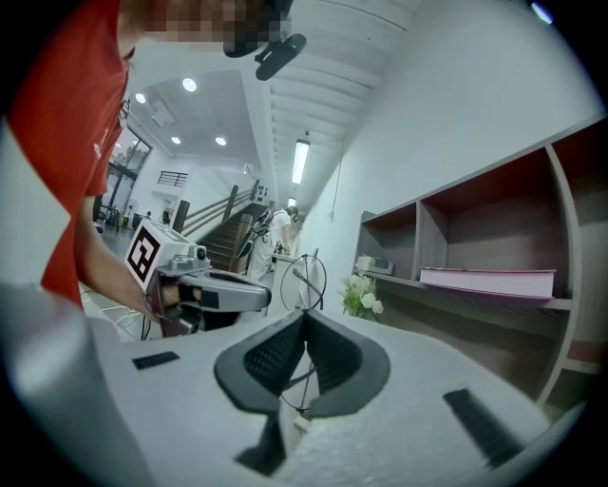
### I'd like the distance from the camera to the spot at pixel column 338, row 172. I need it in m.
1.834 m

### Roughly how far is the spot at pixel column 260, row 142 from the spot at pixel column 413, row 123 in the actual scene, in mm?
2326 mm

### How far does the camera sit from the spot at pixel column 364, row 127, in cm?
115.3 cm

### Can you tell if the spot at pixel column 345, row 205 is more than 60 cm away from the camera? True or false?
true

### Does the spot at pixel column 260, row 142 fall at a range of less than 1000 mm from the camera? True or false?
false

